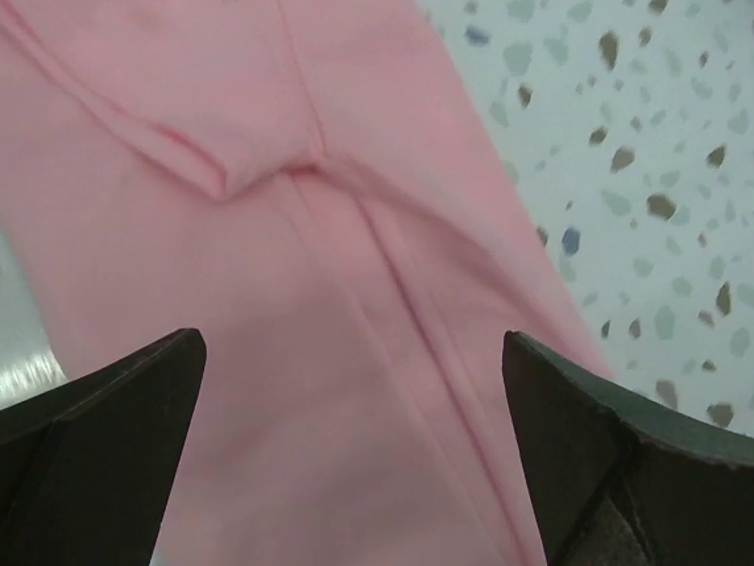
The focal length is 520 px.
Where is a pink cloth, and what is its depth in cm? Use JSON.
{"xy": [220, 135], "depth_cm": 23.9}
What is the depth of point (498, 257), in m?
0.271
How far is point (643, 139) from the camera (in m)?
0.314
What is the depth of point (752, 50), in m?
0.354
